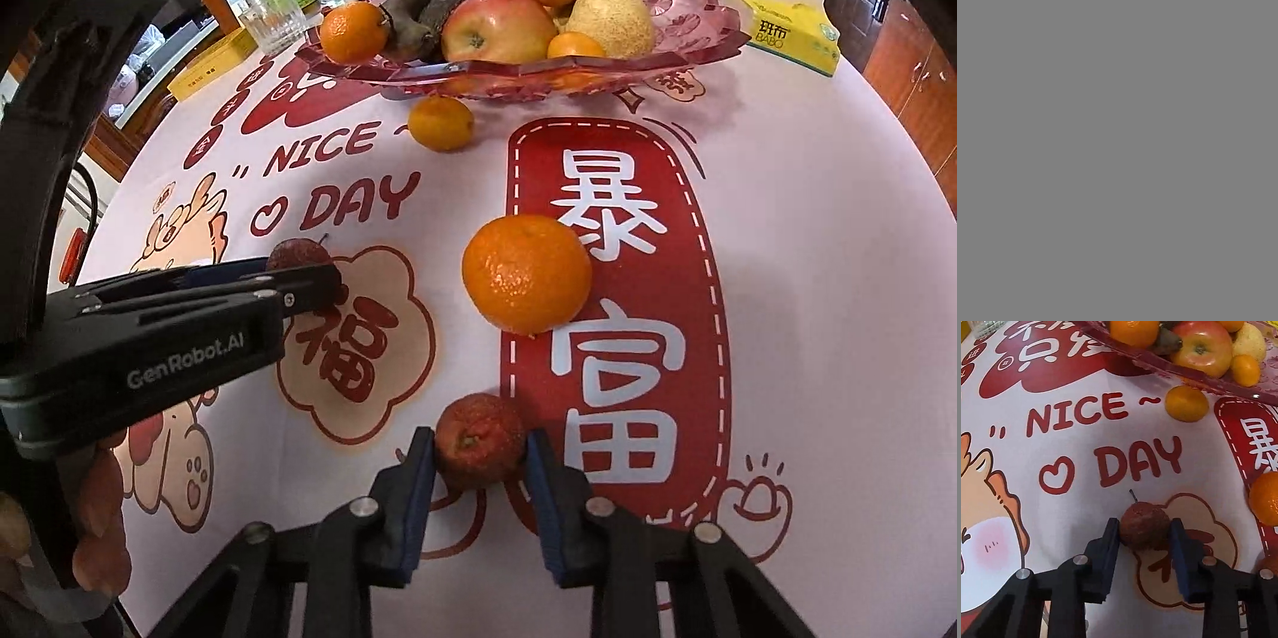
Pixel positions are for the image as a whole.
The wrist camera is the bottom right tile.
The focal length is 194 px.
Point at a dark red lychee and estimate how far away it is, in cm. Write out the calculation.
Position in the image: (1144, 529)
Opposite edges: (1120, 519), (1170, 524)
Apparent size = √((1170 − 1120)² + (524 − 519)²) = 50 px
Actual size ≈ 3.0 cm
Depth = focal length × actual size ÷ apparent size = 194 × 3.0 ÷ 50 = 11.6 cm
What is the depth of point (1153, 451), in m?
0.15
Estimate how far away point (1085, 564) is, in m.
0.08
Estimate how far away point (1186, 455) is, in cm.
15.1
